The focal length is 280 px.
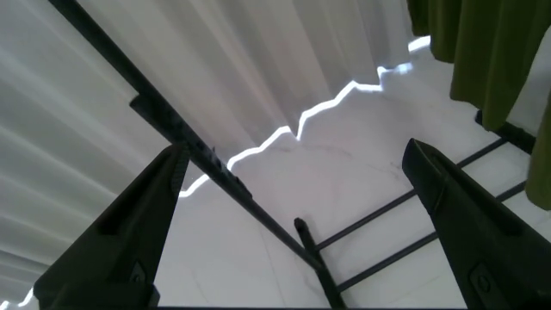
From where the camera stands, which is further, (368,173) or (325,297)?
(368,173)

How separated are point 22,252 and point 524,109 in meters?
2.039

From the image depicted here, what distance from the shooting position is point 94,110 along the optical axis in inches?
40.28

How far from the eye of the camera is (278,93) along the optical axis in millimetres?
1221

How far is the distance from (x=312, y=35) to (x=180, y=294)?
44.40 inches

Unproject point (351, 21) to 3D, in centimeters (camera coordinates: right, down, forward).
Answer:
(30.6, -52.8, 108.9)

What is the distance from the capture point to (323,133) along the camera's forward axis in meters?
1.234

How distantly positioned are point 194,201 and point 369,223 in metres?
0.820

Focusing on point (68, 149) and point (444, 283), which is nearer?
point (444, 283)

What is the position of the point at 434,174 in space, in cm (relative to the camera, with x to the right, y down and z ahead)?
(9.9, 1.1, 17.1)

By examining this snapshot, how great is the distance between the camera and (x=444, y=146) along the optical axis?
0.929 metres

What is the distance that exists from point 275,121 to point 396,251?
757 millimetres

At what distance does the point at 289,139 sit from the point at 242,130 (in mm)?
224

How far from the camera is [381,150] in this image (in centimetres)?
103.9

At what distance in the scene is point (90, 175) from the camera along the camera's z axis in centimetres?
115.0

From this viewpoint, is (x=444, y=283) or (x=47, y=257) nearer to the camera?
(x=444, y=283)

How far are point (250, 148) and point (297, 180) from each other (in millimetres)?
344

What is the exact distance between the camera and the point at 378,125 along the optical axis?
1118 mm

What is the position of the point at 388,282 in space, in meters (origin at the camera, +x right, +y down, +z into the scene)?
(0.319, 0.350, 0.769)

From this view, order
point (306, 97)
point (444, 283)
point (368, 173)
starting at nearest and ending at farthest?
point (444, 283) → point (368, 173) → point (306, 97)

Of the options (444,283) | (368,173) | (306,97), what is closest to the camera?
(444,283)

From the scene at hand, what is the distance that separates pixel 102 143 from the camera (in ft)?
3.651

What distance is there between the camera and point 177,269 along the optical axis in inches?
44.15
